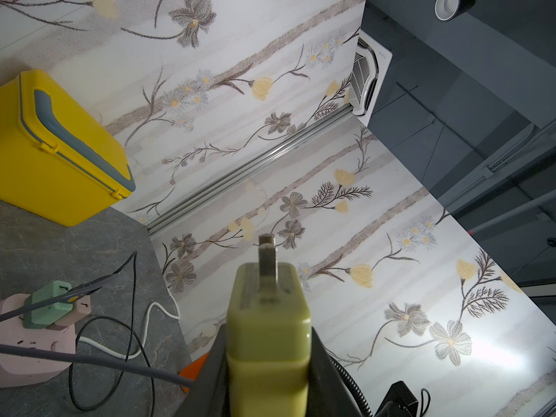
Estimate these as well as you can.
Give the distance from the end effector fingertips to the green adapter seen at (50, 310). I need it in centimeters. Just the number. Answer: 34.3
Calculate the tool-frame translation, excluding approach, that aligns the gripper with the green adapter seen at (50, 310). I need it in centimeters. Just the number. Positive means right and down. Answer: (-27.1, 15.4)
